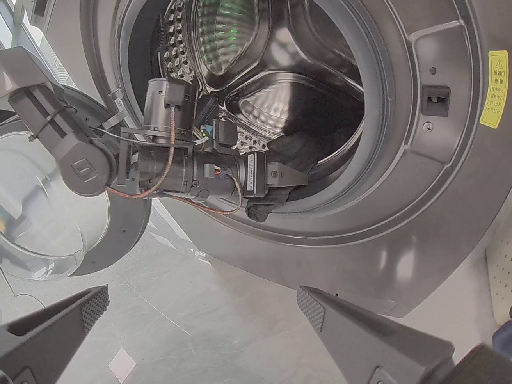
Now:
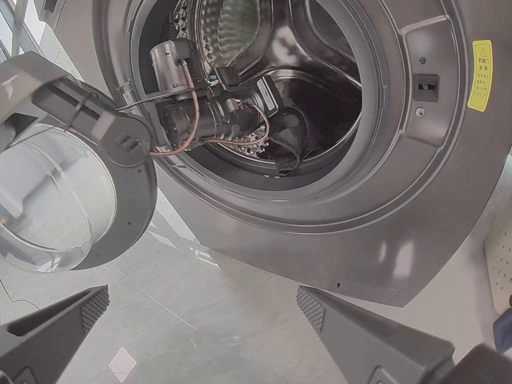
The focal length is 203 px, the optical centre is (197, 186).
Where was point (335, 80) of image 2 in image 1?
[336, 83]
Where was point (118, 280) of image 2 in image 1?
[116, 284]
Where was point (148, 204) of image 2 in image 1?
[142, 212]
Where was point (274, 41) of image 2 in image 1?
[272, 43]
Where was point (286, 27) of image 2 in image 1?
[285, 29]
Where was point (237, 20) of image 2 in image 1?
[234, 22]
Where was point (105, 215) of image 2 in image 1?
[98, 223]
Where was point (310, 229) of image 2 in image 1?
[308, 241]
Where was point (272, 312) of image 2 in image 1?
[269, 320]
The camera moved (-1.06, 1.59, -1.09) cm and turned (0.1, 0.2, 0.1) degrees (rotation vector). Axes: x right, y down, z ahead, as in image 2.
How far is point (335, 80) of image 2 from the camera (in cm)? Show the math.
In image 1: (336, 83)
Lens distortion: too large to triangulate
Estimated depth ≈ 34.5 cm
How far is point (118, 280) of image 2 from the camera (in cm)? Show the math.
In image 1: (116, 284)
Lens distortion: too large to triangulate
Estimated depth ≈ 73.6 cm
